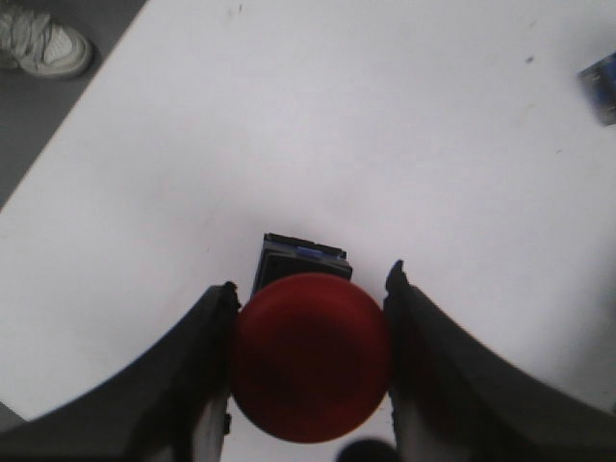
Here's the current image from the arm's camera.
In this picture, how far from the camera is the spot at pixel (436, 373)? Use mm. Somewhere near 87 millimetres.
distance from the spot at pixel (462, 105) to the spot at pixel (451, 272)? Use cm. Best guess: 8.1 centimetres.
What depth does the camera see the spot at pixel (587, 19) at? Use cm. Roughly 22.8 centimetres.
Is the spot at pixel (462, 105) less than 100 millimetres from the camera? No.
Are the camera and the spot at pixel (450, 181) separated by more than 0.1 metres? Yes.
